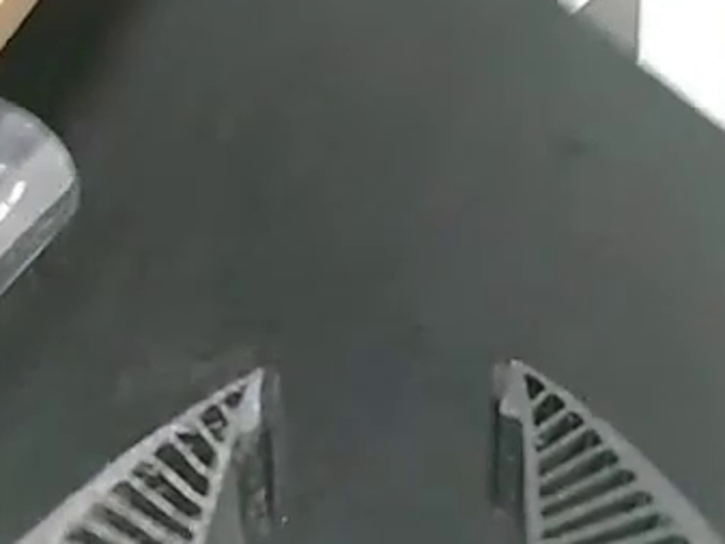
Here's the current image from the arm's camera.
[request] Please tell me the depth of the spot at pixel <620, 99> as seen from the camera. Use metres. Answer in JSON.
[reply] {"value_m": 0.495}
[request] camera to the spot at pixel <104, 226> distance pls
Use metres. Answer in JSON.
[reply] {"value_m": 0.296}
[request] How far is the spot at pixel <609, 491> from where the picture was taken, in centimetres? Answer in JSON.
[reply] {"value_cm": 10.2}
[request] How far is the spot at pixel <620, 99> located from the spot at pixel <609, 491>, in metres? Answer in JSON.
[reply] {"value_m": 0.423}
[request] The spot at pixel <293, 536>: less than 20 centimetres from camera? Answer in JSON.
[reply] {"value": false}
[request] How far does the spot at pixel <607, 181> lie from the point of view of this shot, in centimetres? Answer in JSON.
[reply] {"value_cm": 45.4}
